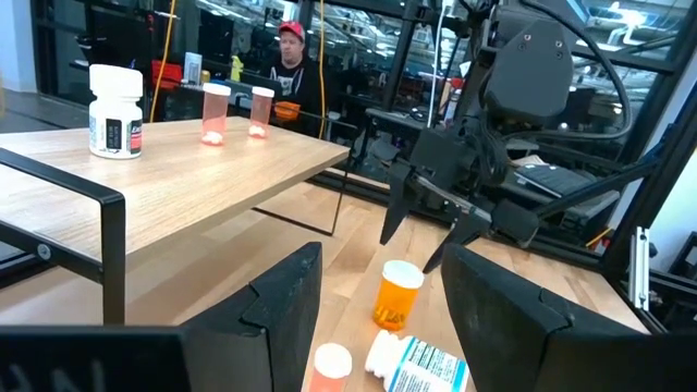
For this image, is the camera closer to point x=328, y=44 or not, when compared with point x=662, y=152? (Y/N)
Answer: N
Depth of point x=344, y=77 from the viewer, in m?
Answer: 3.08 m
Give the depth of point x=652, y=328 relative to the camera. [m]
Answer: 0.56 m
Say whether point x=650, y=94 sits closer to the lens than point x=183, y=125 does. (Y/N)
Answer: N
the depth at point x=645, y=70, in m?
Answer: 2.78 m
